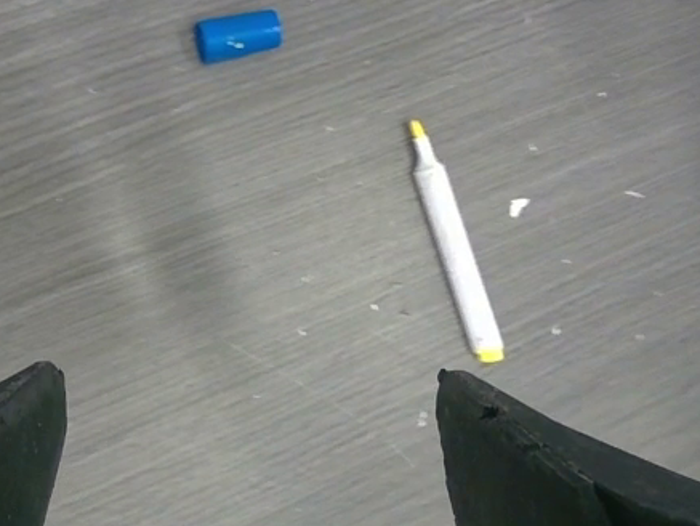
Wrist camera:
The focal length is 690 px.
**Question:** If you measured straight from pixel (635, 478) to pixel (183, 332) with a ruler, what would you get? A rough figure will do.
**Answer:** From pixel (635, 478) to pixel (183, 332) it is 21 centimeters.

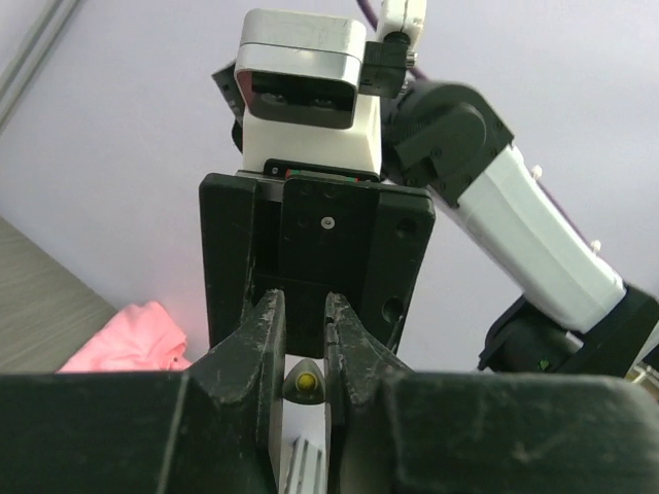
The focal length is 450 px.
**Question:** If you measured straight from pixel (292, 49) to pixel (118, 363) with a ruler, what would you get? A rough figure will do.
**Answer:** From pixel (292, 49) to pixel (118, 363) it is 54 centimeters.

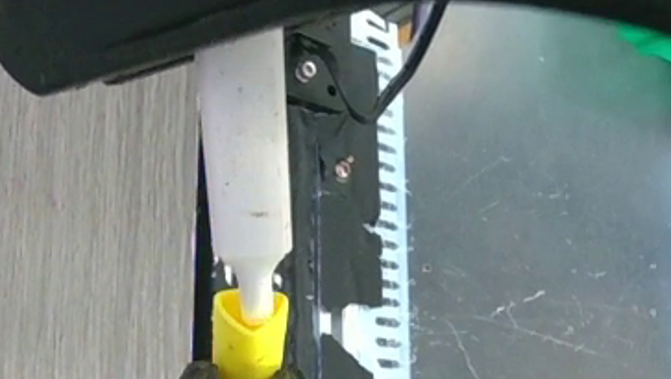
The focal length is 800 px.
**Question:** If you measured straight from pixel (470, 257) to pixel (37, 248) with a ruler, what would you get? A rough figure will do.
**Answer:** From pixel (470, 257) to pixel (37, 248) it is 27 centimeters.

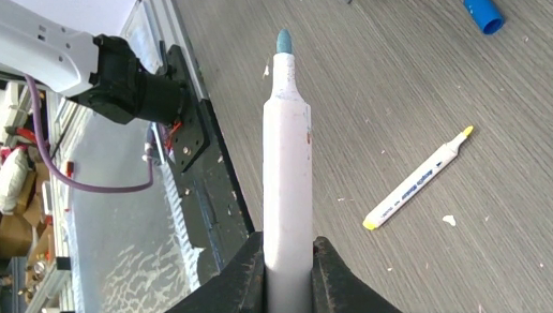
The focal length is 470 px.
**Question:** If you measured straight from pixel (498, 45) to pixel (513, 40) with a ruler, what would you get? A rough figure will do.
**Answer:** From pixel (498, 45) to pixel (513, 40) it is 1 centimeter.

